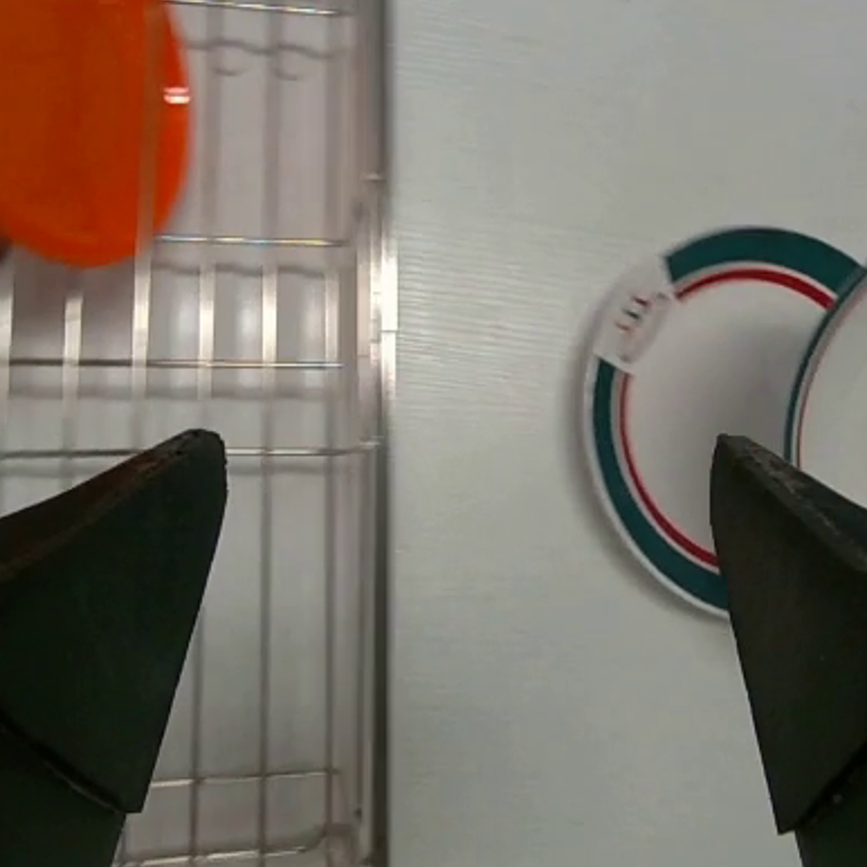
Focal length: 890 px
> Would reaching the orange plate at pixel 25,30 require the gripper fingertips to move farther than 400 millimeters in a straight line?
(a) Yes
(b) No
b
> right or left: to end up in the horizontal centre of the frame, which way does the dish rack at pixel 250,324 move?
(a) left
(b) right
b
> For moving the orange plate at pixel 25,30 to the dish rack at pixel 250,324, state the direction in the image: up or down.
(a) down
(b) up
a
